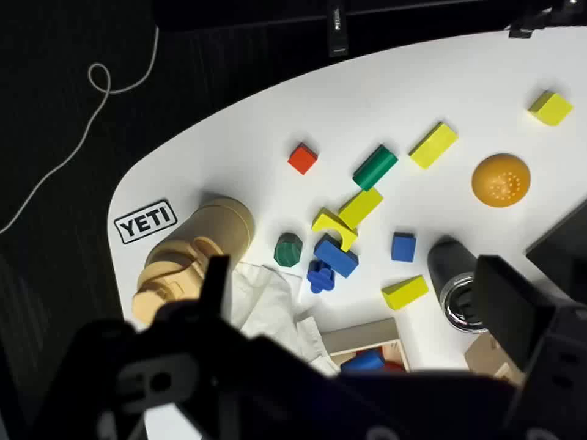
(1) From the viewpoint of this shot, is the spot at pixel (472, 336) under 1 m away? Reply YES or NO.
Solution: YES
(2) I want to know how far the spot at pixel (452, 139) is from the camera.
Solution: 0.599 m
